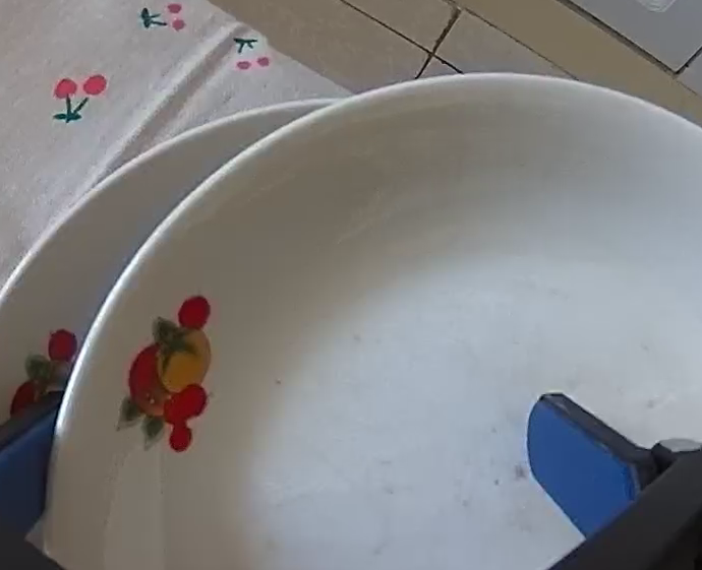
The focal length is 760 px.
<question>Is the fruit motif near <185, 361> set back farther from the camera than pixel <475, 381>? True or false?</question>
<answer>false</answer>
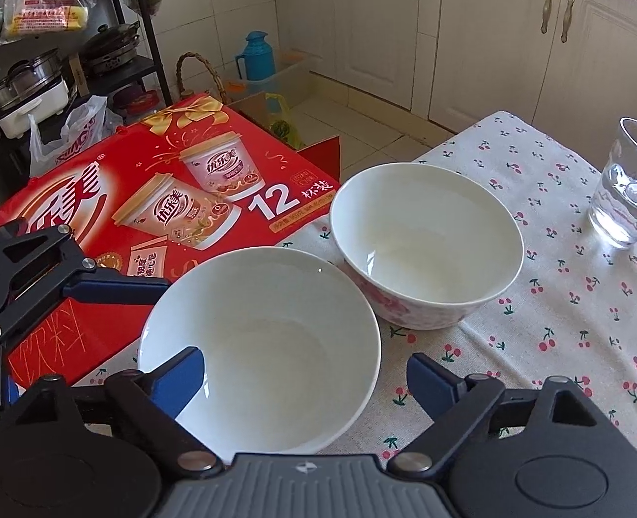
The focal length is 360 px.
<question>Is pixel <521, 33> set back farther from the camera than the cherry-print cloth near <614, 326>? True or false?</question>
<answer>true</answer>
